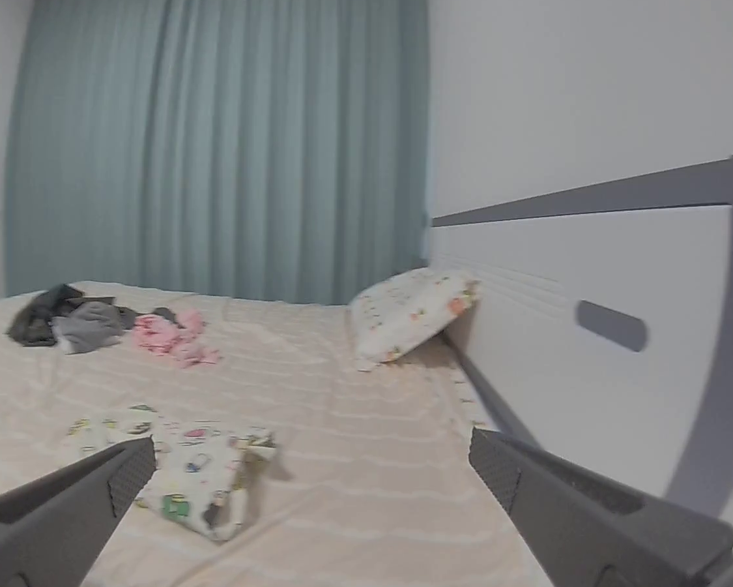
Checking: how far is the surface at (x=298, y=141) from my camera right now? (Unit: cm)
About 180.4 cm.

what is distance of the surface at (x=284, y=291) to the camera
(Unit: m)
About 1.954 m.

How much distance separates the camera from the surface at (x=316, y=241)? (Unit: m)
About 1.916 m.

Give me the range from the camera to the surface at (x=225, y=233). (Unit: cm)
About 187.4 cm.

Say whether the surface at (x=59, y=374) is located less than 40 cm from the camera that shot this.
No.

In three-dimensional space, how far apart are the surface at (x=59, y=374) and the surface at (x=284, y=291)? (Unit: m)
About 1.413 m.

